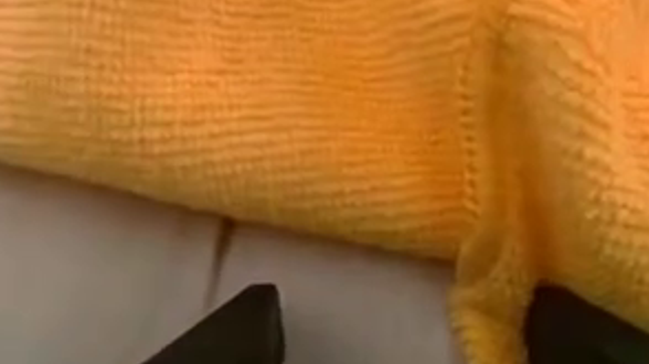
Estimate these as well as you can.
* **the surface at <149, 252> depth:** 0.094 m
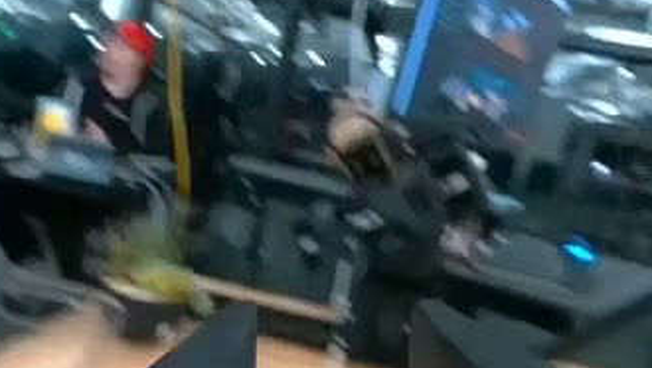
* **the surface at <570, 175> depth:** 3.125 m
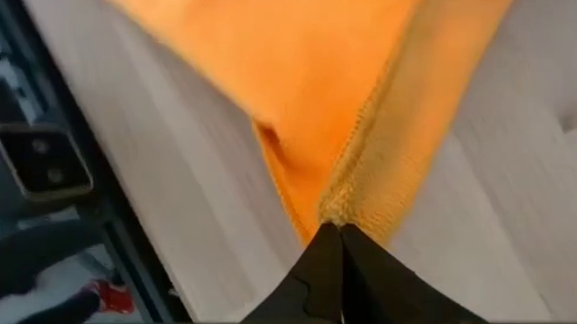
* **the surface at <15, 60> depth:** 0.256 m
